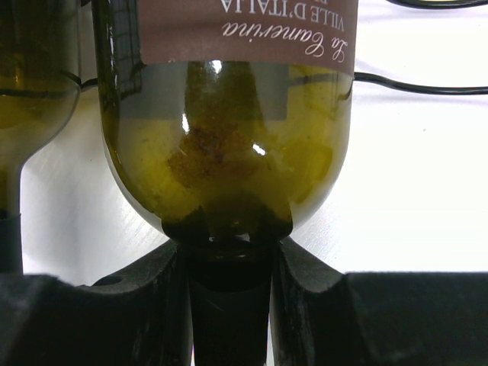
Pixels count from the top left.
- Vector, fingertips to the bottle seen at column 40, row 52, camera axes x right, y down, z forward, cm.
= -6.2, -6.3, -5.2
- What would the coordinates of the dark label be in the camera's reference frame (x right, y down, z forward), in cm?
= 1.4, -3.9, 7.7
